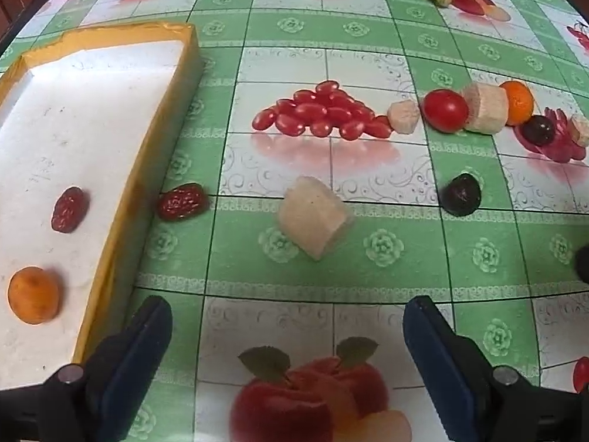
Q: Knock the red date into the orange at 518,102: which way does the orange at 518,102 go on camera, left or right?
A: right
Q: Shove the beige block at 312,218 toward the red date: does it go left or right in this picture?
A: left
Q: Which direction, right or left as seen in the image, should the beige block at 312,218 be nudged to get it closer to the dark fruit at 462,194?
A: right
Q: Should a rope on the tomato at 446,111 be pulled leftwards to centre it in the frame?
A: yes
